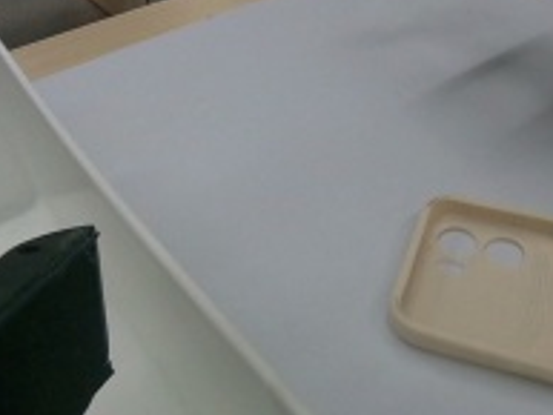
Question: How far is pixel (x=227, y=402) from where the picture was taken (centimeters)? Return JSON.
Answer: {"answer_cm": 16.5}

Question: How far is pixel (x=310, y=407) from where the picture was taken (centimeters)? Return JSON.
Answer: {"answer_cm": 22.0}

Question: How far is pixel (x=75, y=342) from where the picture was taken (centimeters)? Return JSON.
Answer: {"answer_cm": 8.8}

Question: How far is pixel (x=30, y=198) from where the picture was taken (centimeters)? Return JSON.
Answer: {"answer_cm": 30.6}

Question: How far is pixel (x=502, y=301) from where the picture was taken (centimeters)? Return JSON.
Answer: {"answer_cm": 24.9}

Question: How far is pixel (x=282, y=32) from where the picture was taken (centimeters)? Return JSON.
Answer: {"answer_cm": 44.1}

